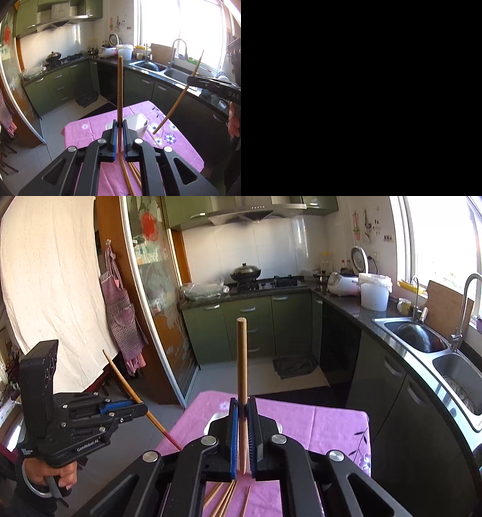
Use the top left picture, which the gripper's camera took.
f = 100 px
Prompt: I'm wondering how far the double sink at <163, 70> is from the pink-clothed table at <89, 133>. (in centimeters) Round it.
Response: Approx. 96cm.

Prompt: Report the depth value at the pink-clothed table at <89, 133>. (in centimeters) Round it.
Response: Approx. 45cm.

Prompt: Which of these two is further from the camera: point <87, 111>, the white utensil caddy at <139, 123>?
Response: Point <87, 111>.

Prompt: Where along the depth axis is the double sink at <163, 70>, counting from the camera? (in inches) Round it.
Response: Approx. 38in.

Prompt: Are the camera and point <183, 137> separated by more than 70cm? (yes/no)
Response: No.

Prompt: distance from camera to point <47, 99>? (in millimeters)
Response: Approx. 1305mm.

